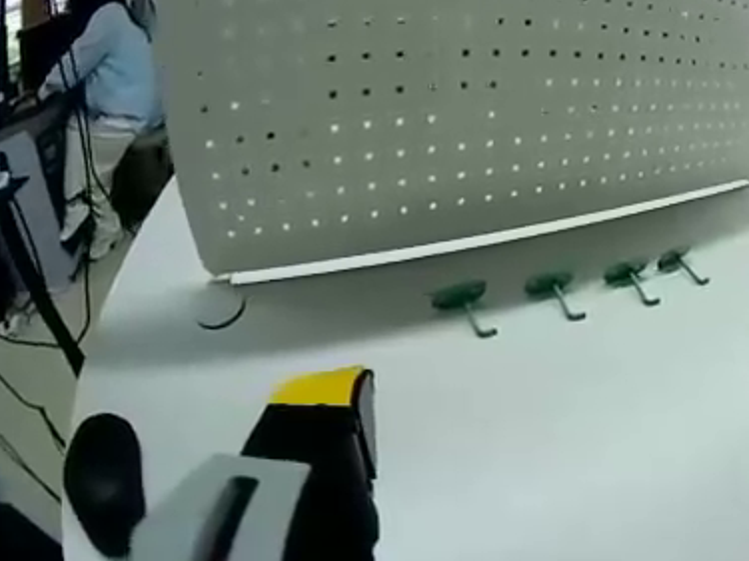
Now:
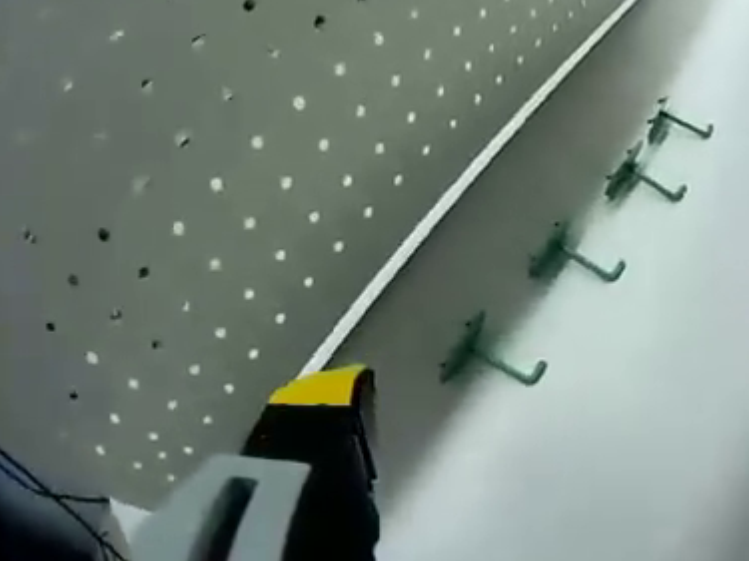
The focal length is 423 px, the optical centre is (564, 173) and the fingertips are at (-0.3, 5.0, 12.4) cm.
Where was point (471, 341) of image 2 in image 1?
[466, 298]
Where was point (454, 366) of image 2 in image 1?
[444, 304]
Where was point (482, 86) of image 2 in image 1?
[545, 183]
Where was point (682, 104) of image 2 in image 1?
[698, 260]
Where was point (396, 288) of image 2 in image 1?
[427, 259]
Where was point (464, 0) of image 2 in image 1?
[556, 122]
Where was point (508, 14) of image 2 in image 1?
[586, 147]
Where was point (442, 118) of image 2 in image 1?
[508, 185]
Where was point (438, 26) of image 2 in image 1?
[531, 129]
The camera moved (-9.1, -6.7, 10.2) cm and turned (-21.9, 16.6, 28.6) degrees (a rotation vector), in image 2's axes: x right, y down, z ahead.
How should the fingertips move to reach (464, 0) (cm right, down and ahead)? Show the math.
Same point in image 1: (556, 122)
Lens distortion: too large to triangulate
Depth by eye ≈ 23.0 cm
Right of the camera ≈ -5.9 cm
Down from the camera ≈ -10.2 cm
From the fingertips = (right, down, depth) - fingertips = (-5.9, -10.2, 23.0) - (-0.3, 5.0, 12.4) = (-5.6, -15.2, 10.6) cm
Would closing now pinch that exact spot? no
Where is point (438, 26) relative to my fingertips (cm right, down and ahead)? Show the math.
Same point in image 1: (531, 129)
Lens distortion: too large to triangulate
Depth by eye ≈ 22.0 cm
Right of the camera ≈ -7.1 cm
Down from the camera ≈ -8.2 cm
From the fingertips = (right, down, depth) - fingertips = (-7.1, -8.2, 22.0) - (-0.3, 5.0, 12.4) = (-6.8, -13.2, 9.6) cm
Would closing now pinch that exact spot? no
